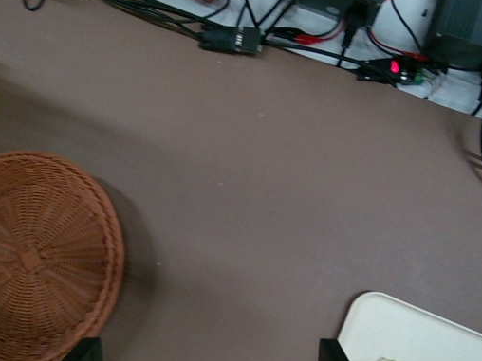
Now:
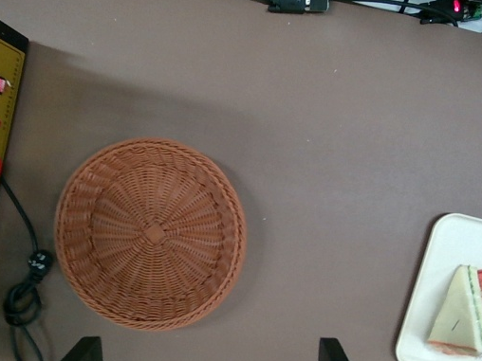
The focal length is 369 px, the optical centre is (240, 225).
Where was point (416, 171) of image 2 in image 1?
[338, 236]
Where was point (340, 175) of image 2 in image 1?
[251, 228]
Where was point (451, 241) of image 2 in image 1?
[372, 326]
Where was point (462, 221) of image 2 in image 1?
[387, 303]
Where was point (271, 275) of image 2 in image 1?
[156, 332]
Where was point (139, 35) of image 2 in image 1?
[68, 54]
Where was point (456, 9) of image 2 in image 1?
[394, 70]
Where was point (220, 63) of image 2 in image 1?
[142, 92]
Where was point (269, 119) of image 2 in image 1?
[183, 155]
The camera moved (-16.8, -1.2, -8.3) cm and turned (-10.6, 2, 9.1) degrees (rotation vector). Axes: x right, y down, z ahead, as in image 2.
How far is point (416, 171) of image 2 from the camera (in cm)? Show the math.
Match in image 1: (338, 236)
Lens distortion: small
With the camera's turn undone = (338, 236) rotated by (10.6, -2, -9.1) degrees = (321, 153)
Shift in x = 321 - 416 = -95 px
Pixels from centre = 321 - 240 = 81 px
Depth = (focal length * move right - pixels from centre * move ahead) / shift = (369 * (-16.8) - 81 * (-8.3)) / (-95) = (-6199.2 - (-672.3)) / (-95) = -5526.9 / (-95) = 58.2 cm
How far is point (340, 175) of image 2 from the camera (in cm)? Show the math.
Match in image 1: (251, 228)
Lens distortion: small
With the camera's turn undone = (251, 228) rotated by (10.6, -2, -9.1) degrees = (233, 159)
Shift in x = 233 - 340 = -107 px
Pixels from centre = 233 - 240 = -7 px
Depth = (focal length * move right - pixels from centre * move ahead) / shift = (369 * (-16.8) - (-7) * (-8.3)) / (-107) = (-6199.2 - 58.1) / (-107) = -6257.3 / (-107) = 58.5 cm
